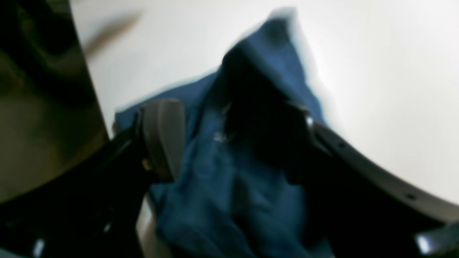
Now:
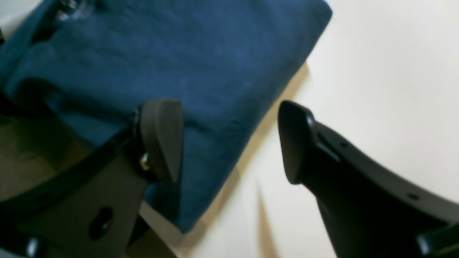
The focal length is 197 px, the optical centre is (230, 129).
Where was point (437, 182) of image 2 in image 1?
out of view
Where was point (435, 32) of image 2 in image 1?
out of view
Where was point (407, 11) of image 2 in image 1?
[452, 187]
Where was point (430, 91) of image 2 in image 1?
out of view
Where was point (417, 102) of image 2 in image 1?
out of view
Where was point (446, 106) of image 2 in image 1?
out of view
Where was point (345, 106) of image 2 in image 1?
out of view
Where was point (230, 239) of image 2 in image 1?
out of view
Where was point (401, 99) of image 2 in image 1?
out of view
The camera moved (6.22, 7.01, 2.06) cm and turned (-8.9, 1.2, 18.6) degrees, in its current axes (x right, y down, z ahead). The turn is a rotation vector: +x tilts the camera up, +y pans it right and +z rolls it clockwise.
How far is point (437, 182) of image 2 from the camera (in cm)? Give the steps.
Same point in image 1: out of view, so can't triangulate
Depth by eye ≈ 17.4 cm
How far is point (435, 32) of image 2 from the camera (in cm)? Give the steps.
Same point in image 1: out of view, so can't triangulate
Depth by eye ≈ 19.5 cm
